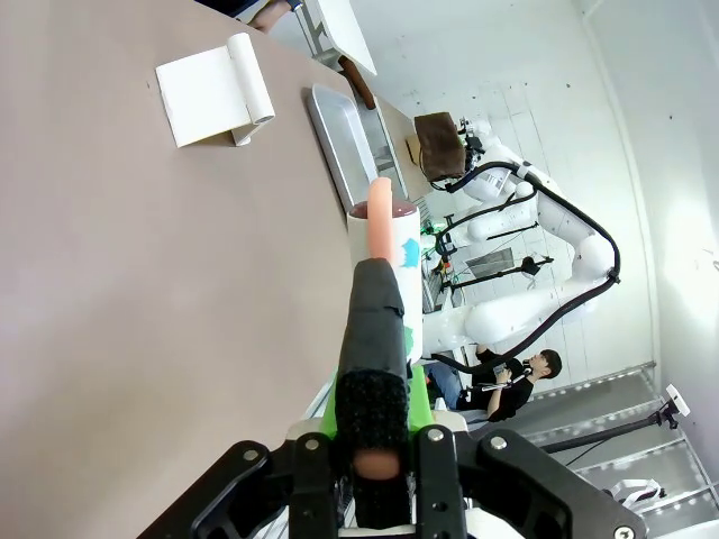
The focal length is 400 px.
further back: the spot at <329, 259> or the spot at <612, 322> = The spot at <612, 322>
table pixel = <135, 281>
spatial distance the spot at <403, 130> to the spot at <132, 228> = 2.67 meters
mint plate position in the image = Not in frame
